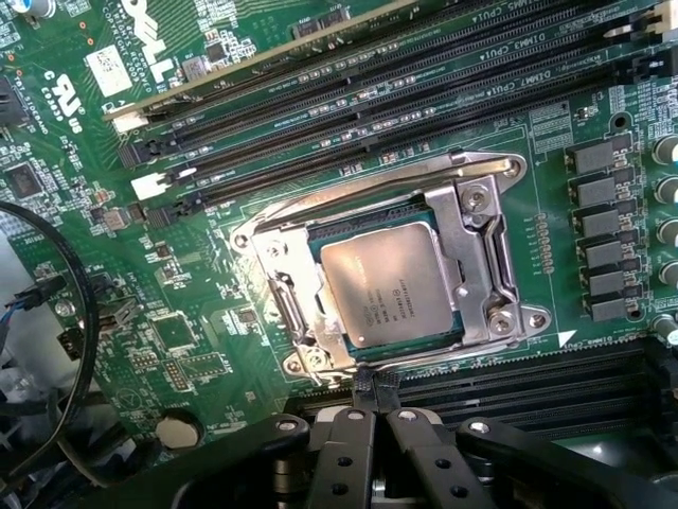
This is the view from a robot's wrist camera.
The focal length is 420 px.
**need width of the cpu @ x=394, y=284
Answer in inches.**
1.5 in.

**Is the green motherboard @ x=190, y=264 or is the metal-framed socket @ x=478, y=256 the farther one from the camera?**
The green motherboard.

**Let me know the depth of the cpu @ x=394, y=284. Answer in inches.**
5.6 in.

